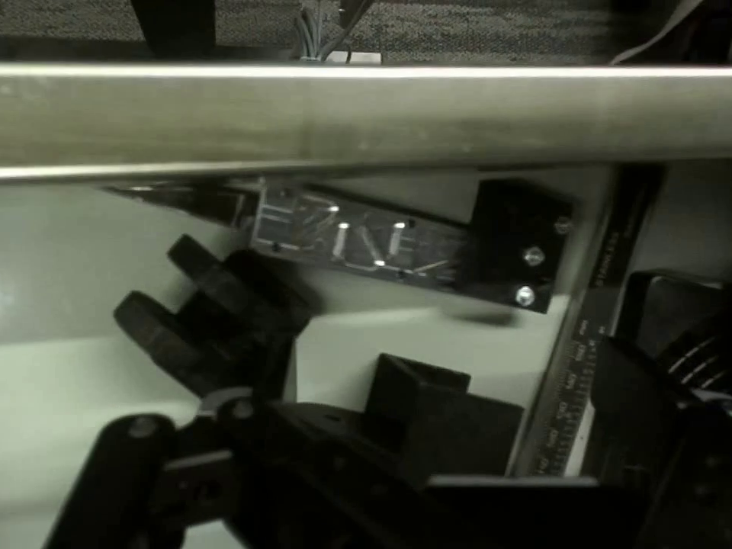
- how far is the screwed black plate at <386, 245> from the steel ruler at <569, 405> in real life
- 8.5 cm.
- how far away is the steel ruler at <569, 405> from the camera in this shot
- 18.9 cm.
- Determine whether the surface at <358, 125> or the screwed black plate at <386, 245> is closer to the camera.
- The surface at <358, 125>.
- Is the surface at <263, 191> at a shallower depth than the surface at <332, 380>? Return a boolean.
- True
